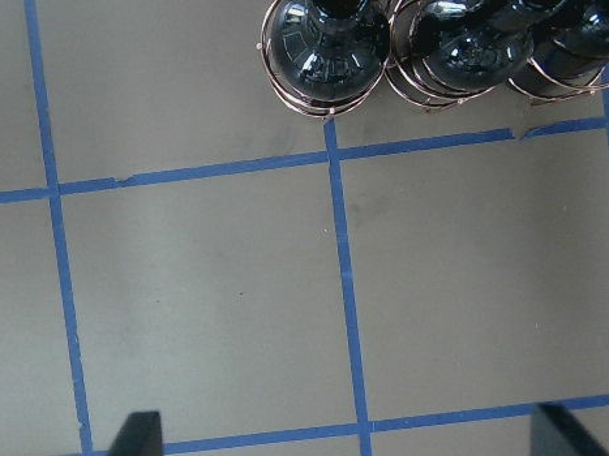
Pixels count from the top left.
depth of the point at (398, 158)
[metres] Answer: The depth is 0.513 m.
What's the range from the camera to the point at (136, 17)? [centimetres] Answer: 50.5 cm from the camera.
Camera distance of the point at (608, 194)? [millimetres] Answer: Maybe 512 mm.
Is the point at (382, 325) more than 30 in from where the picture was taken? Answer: No.
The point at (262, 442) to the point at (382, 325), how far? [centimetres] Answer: They're about 14.8 cm apart.
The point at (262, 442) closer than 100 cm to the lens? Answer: Yes.
